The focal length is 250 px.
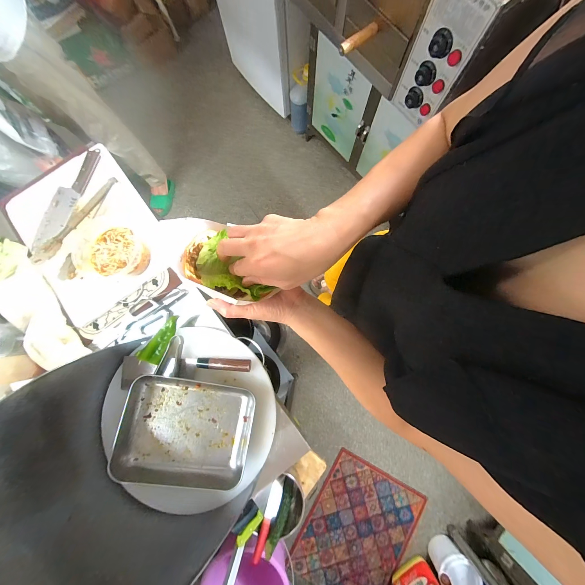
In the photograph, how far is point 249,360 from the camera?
22.02 inches

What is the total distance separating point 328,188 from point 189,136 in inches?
37.99

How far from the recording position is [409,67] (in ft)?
2.33

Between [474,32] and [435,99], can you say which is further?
[435,99]

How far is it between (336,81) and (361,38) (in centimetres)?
40.6

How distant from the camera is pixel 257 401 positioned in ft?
1.79

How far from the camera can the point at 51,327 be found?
60.1 cm

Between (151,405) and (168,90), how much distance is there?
1944mm

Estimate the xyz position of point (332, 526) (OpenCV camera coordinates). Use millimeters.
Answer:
(196, 1133, 1194)

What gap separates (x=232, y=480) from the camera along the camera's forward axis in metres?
0.50

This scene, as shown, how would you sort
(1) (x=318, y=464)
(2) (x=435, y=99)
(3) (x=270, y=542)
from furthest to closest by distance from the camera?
(1) (x=318, y=464) → (3) (x=270, y=542) → (2) (x=435, y=99)

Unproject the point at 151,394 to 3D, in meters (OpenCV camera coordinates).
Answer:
(-0.304, 0.221, 0.532)

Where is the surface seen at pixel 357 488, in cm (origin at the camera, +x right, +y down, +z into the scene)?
(32.9, 98.8, 124.3)

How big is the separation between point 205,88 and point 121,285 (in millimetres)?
1702

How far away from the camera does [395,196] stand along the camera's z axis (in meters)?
0.26

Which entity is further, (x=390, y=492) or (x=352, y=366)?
(x=390, y=492)

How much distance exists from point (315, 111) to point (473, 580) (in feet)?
7.45

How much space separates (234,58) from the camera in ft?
4.66

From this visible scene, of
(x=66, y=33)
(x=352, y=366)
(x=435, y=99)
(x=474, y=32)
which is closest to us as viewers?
(x=352, y=366)

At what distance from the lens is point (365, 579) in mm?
1153

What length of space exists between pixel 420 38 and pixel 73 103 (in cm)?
119.8

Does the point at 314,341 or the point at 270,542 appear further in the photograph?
the point at 270,542

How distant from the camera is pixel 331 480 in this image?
1233 millimetres
